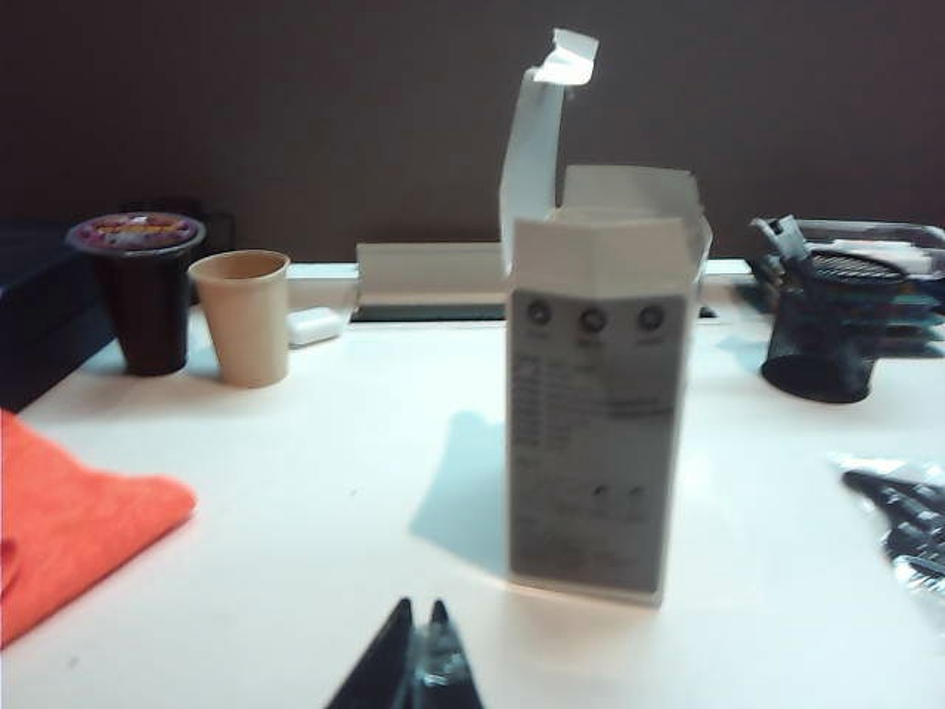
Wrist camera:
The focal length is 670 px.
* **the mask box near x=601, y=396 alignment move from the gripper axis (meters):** right: 0.057 and down: 0.074
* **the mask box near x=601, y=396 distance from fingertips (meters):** 0.200
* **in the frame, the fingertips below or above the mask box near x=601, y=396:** below
